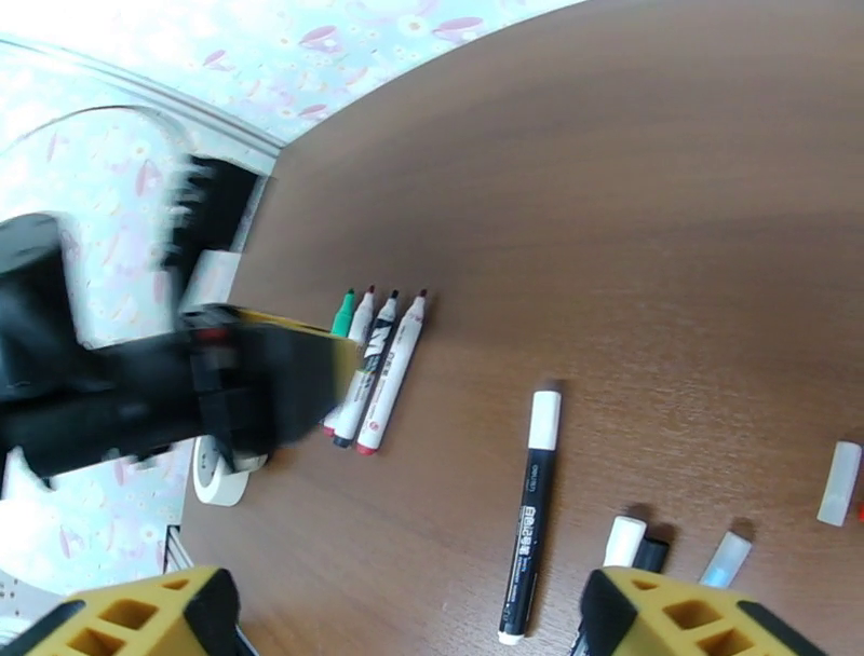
Q1. Split the photo with one vertical cut so the black pen located at [547, 397] and the white cap located at [733, 549] land in different parts: is the black pen located at [547, 397] in the left or right part?
A1. left

Q2. To swap the places of the white cap located at [733, 549] and the black pen located at [547, 397], which way in the image must the black pen located at [547, 397] move, left or right?
A2. right

